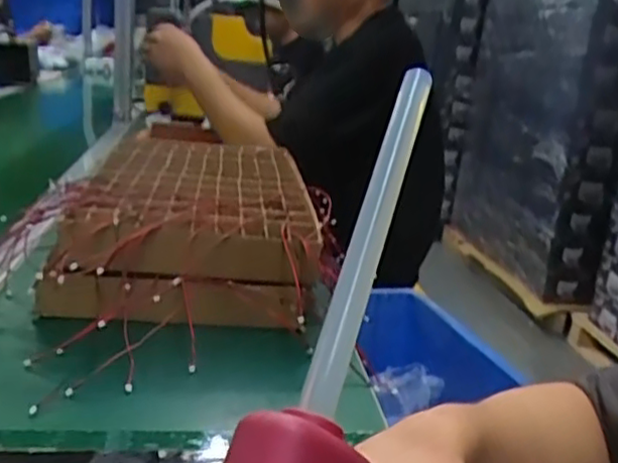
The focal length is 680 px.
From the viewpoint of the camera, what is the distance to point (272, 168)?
93.9cm

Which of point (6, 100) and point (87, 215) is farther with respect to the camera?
point (6, 100)

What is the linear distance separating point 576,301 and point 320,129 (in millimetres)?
1680

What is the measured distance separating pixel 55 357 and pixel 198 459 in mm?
188

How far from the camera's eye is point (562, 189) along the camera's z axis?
2469 millimetres

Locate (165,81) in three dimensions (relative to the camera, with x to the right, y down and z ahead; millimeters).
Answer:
(-355, -373, 1676)

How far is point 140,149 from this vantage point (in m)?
0.89

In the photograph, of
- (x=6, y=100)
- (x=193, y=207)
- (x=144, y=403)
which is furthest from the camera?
(x=6, y=100)

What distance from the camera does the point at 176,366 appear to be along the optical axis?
1.878 ft

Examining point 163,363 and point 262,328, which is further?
point 262,328

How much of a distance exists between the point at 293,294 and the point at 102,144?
0.91 m

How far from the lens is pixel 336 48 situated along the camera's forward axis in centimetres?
125.8

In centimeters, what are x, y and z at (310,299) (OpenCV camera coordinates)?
(0.1, 6.5, 65.8)

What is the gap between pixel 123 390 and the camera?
1.716 feet

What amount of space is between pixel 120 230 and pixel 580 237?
86.28 inches

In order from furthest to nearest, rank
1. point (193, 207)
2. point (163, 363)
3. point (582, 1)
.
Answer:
1. point (582, 1)
2. point (193, 207)
3. point (163, 363)

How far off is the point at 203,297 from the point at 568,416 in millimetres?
334

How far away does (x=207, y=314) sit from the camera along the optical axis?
2.041 ft

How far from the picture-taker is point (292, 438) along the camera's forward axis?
0.18m

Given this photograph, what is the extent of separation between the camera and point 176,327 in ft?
2.04

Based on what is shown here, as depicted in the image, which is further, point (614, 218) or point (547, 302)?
point (547, 302)

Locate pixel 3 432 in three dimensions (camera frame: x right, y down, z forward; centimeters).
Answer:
(-21.2, 13.9, 47.1)

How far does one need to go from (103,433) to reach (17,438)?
57 mm
